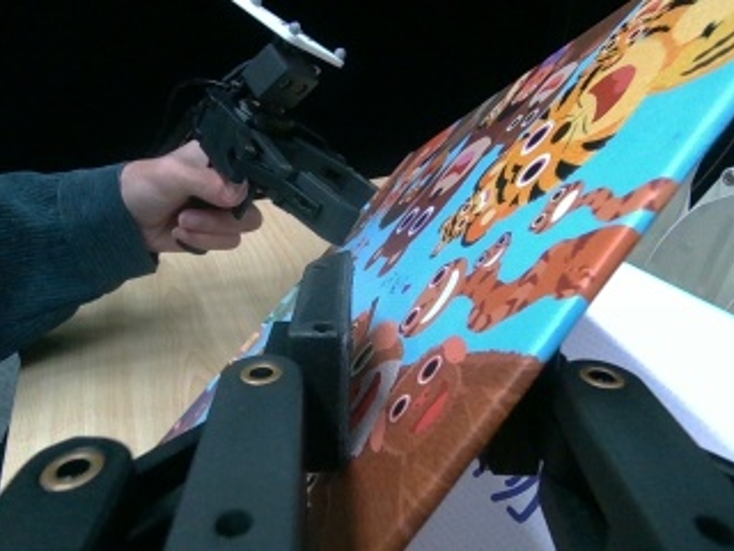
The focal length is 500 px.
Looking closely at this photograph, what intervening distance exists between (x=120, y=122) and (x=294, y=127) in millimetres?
642

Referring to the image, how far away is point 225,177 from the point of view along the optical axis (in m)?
0.288

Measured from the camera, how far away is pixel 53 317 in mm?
349

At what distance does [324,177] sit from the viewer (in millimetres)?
352

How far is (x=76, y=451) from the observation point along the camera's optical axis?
0.200 feet

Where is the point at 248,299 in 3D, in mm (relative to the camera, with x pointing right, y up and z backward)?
(-110, -22, -459)

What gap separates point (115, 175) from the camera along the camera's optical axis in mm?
326

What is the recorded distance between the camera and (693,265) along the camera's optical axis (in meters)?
0.363

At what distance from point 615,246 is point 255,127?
10.47 inches

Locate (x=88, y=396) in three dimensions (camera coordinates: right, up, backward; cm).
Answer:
(-20.5, -8.9, -35.9)

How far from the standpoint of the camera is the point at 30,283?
32.8 centimetres

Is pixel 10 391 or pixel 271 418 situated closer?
pixel 271 418

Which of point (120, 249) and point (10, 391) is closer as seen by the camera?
point (120, 249)

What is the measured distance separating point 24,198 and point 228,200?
144 millimetres

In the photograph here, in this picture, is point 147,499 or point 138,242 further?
point 138,242

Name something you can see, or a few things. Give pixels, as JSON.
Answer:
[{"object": "white page", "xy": [716, 354]}]

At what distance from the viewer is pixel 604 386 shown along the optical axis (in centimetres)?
7.4

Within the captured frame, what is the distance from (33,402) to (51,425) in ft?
0.106
